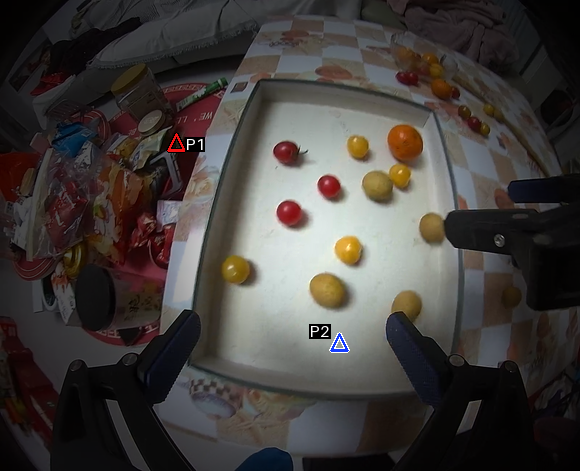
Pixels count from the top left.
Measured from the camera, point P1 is 326 mm away.
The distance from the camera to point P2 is 168 mm.
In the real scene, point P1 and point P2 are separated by 393 mm, point to point.
